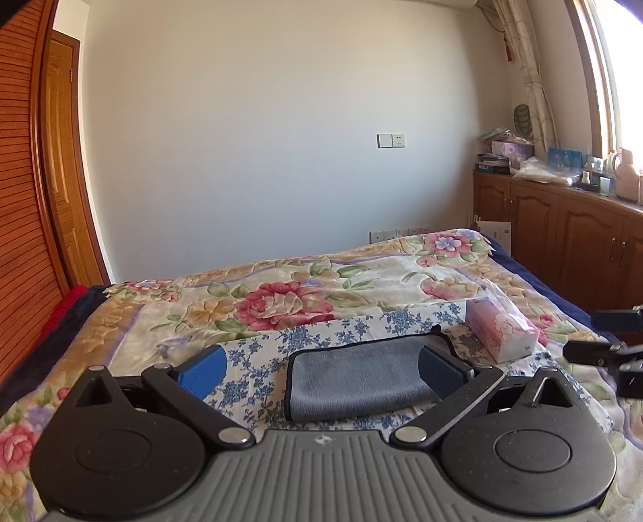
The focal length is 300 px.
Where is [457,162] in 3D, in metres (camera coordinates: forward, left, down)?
(1.666, -0.843, -0.736)

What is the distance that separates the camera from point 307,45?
1.301 m

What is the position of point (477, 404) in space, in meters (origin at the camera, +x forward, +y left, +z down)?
(0.072, -0.043, 0.036)

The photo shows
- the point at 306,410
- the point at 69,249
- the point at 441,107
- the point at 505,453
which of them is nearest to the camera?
the point at 505,453

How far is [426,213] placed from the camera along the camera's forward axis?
177.6 cm

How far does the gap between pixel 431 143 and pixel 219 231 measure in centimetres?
137.7

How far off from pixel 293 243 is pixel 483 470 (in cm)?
172.8

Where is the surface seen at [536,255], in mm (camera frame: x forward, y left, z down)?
(1268, -1100, -117)

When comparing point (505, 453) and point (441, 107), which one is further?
point (441, 107)

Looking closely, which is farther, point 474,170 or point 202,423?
point 474,170

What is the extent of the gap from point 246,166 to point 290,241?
50.4 cm

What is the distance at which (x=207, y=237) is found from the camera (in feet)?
5.431

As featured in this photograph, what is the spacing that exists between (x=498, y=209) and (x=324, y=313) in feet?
4.598

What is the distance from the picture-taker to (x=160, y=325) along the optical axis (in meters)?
0.705

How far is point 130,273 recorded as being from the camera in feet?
5.436

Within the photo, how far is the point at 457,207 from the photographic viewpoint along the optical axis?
5.850ft

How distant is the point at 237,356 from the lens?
555 millimetres

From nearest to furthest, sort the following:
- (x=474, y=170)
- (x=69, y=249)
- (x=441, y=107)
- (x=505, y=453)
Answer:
(x=505, y=453), (x=69, y=249), (x=441, y=107), (x=474, y=170)

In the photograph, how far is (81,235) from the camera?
131.3 cm

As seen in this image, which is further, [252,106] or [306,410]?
[252,106]

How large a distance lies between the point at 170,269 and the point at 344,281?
130.7 cm

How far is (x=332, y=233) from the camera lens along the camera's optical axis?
1750mm

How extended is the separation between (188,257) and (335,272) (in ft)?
3.783
